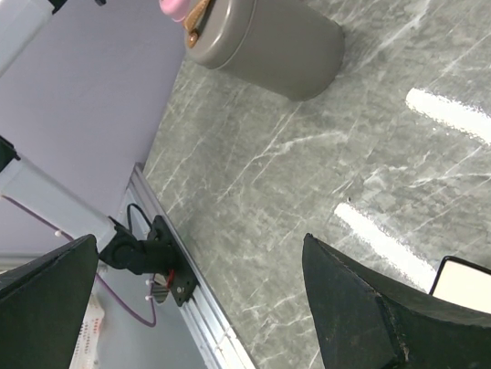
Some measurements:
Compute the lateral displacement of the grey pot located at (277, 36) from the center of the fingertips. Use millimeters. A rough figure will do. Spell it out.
right: seventy-two millimetres
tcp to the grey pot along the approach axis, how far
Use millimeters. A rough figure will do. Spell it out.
two hundred eighty millimetres
